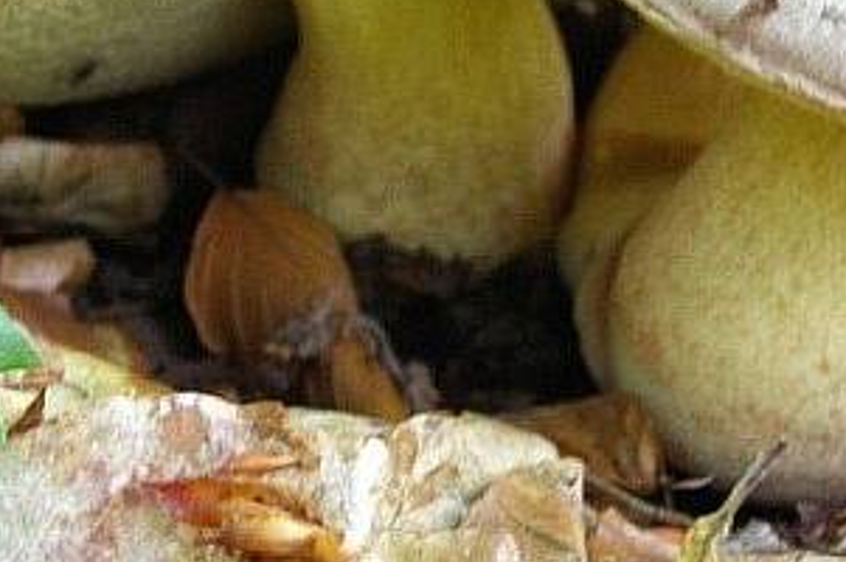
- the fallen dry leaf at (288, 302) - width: 24 mm
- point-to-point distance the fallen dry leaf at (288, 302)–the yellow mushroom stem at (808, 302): 80 mm
